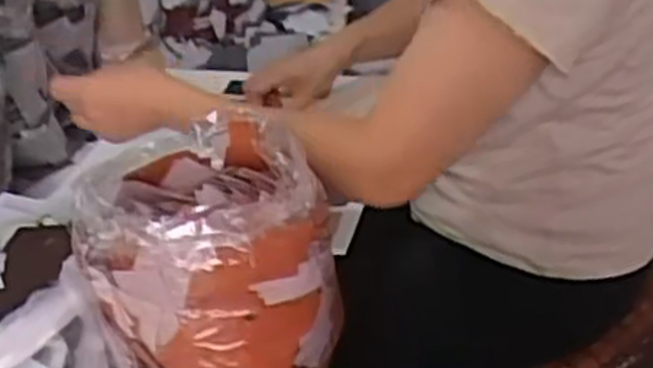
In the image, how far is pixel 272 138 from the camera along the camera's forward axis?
758 mm

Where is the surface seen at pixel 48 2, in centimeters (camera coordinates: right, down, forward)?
(-39.0, -25.5, 128.4)

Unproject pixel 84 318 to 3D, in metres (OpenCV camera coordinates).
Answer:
(-0.198, 0.110, 0.736)

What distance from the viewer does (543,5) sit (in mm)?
796

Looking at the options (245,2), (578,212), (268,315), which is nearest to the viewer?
(268,315)

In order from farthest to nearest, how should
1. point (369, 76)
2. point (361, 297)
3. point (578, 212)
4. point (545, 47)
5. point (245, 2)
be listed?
point (245, 2) > point (369, 76) > point (361, 297) > point (578, 212) > point (545, 47)

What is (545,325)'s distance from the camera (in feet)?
3.84

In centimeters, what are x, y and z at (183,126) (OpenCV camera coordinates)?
(-13.9, -5.5, 88.5)

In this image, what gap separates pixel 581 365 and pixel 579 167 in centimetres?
25.6

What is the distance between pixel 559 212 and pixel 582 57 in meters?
0.17

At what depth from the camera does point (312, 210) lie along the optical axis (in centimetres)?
68.8

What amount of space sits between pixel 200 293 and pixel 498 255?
1.446ft

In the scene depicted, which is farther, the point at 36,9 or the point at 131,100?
the point at 36,9

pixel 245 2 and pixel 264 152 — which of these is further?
pixel 245 2

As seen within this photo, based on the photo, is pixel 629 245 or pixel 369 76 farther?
pixel 369 76

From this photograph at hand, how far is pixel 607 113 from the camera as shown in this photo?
2.954ft

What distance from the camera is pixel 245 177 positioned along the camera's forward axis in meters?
0.73

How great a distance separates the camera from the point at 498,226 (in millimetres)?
965

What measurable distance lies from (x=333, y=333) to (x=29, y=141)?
617 millimetres

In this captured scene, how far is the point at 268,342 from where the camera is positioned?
695 millimetres

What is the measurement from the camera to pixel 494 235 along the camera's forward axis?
977 millimetres

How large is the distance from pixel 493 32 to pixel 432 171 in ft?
0.46

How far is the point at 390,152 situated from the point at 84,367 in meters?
0.33
